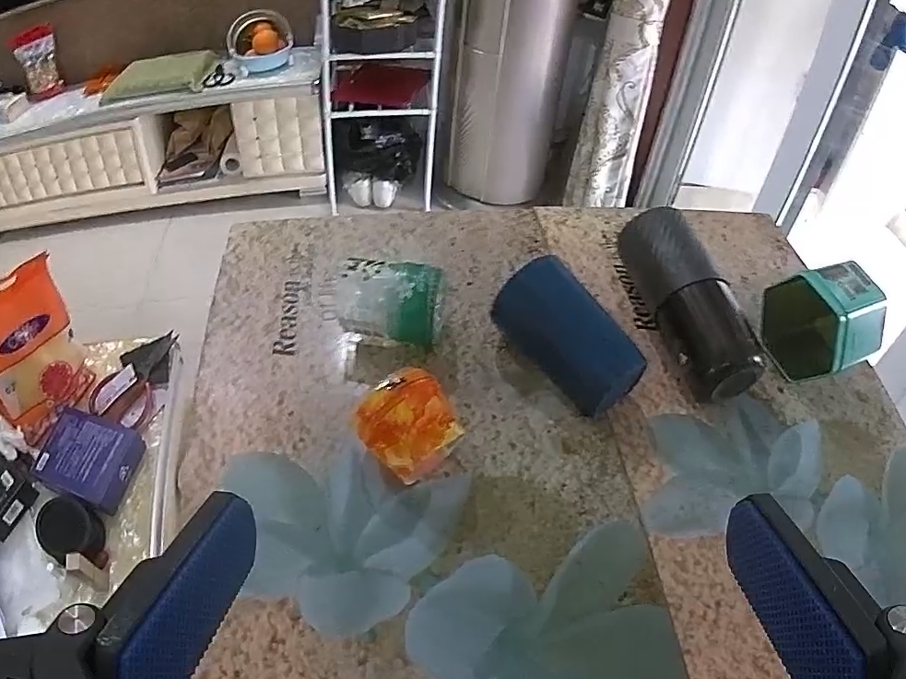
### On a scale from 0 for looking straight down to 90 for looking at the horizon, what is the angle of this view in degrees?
41 degrees

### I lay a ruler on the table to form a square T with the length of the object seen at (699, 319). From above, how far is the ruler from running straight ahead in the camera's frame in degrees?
75 degrees

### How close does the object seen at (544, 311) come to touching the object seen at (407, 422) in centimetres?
9.4 centimetres

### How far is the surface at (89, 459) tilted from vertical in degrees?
88 degrees

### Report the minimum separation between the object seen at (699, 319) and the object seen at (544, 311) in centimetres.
5.2 centimetres

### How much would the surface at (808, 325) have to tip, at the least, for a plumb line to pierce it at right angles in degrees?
87 degrees

